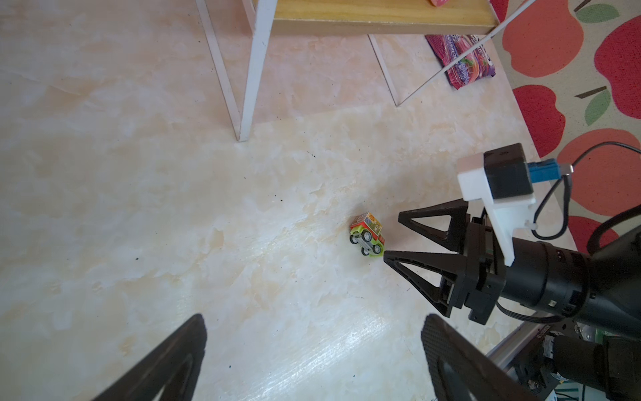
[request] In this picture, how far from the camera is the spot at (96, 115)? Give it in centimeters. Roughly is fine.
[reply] About 24 centimeters.
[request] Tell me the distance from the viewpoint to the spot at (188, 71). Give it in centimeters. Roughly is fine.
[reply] About 28 centimeters.
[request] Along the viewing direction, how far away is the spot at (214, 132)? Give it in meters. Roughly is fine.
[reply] About 0.28 meters.
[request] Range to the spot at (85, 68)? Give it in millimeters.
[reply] About 242 millimeters.
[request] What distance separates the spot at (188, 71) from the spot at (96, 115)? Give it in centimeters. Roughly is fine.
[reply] About 11 centimeters.
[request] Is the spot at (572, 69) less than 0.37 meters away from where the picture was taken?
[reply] No.
